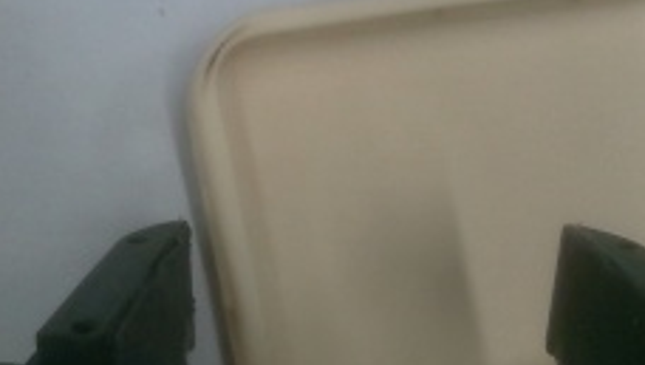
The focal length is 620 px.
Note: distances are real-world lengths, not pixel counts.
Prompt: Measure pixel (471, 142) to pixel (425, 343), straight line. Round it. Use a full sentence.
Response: The segment joining pixel (471, 142) and pixel (425, 343) has a length of 0.04 m.

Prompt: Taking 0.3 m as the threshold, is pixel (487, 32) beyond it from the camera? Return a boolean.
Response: false

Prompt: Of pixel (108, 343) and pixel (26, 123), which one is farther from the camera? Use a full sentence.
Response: As for pixel (26, 123) and pixel (108, 343), the farther away is pixel (26, 123).

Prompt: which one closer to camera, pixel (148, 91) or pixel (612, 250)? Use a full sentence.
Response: In the depth comparison of pixel (148, 91) and pixel (612, 250), the closer one is pixel (612, 250).

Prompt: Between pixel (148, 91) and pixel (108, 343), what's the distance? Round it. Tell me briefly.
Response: From pixel (148, 91) to pixel (108, 343) it is 0.06 m.

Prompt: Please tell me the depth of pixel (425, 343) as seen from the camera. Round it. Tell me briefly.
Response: The distance from the camera to pixel (425, 343) is 0.12 m.

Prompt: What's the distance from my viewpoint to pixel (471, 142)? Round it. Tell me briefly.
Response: The camera depth at pixel (471, 142) is 0.13 m.

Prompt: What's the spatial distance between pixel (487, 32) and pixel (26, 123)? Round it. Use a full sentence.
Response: The vector from pixel (487, 32) to pixel (26, 123) has a length of 0.09 m.

